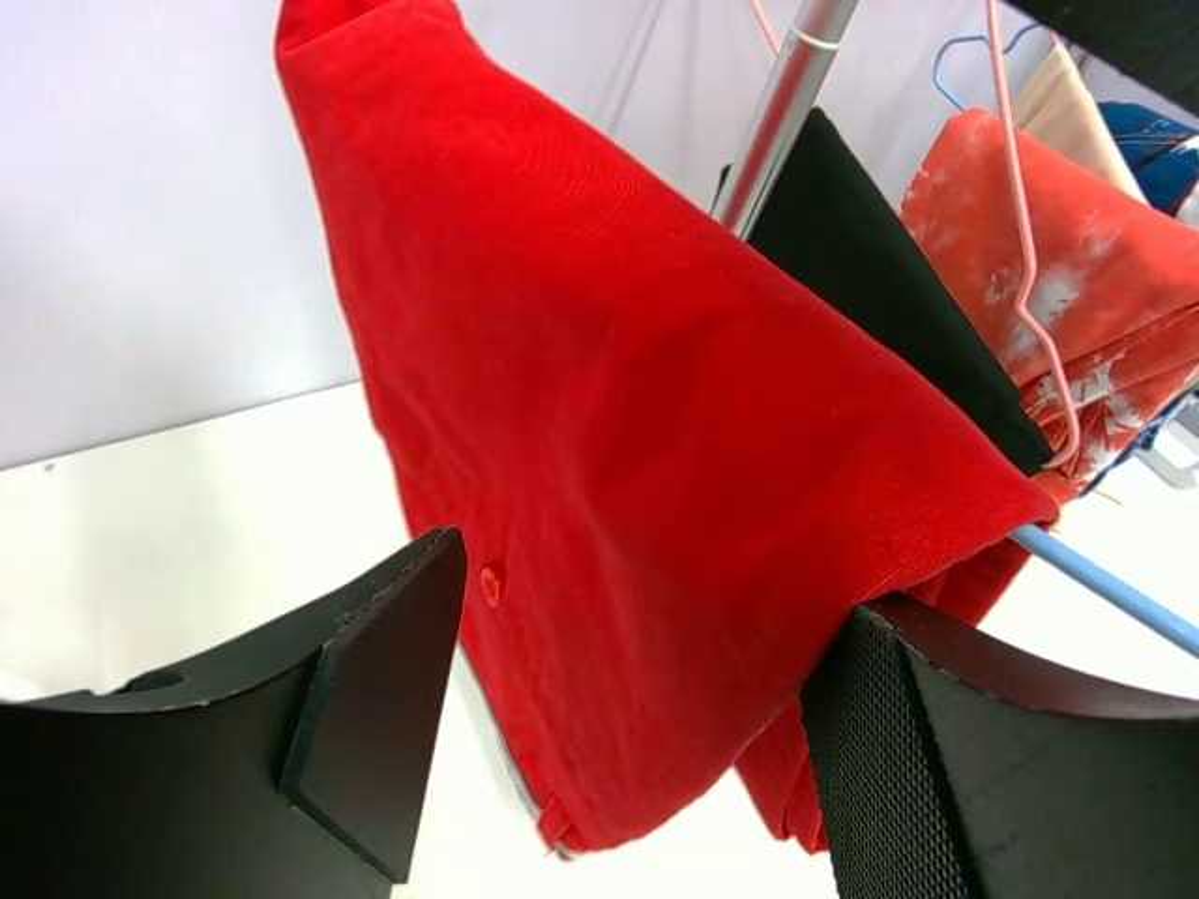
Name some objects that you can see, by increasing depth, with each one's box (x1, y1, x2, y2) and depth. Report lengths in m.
1. metal clothes rack: [714, 0, 1199, 657]; 0.291 m
2. red tie-dye cloth: [901, 111, 1199, 502]; 0.423 m
3. beige cloth: [1014, 43, 1147, 202]; 0.560 m

